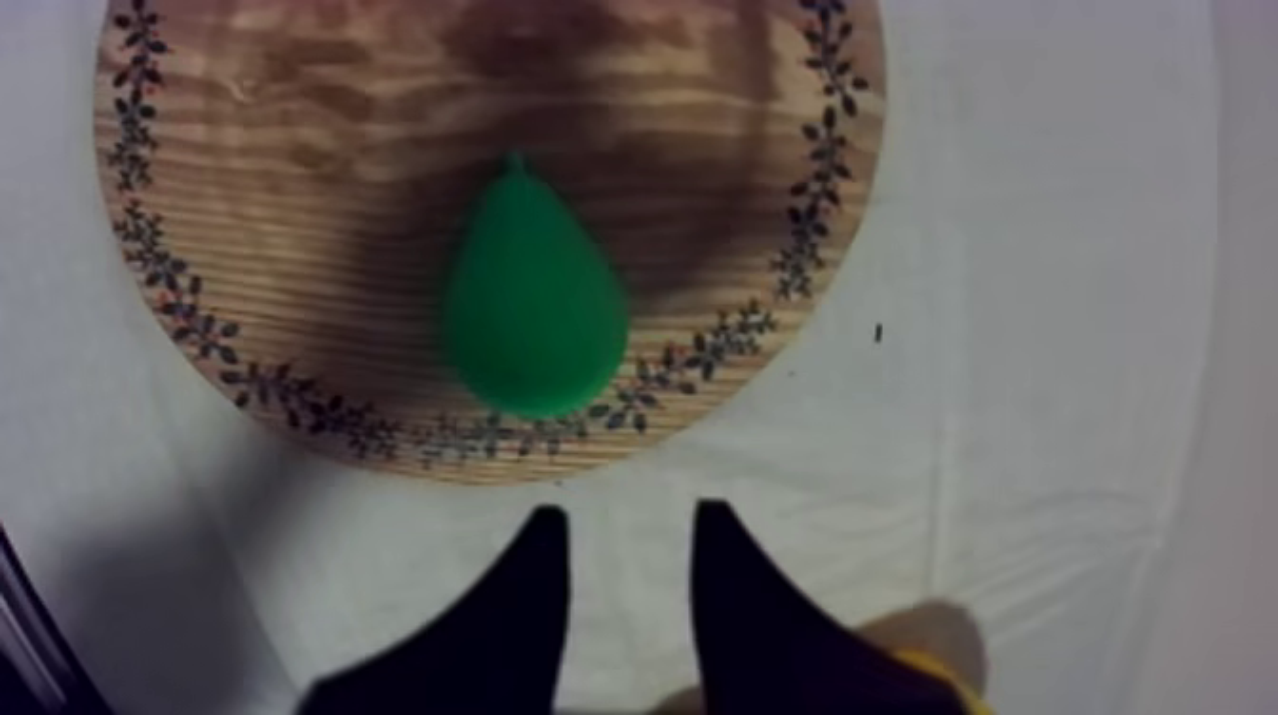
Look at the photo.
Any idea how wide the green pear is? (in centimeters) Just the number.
6.6

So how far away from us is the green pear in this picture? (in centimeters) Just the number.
21.8

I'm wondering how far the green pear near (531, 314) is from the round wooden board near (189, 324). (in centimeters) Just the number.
14.0

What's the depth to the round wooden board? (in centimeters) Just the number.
23.7

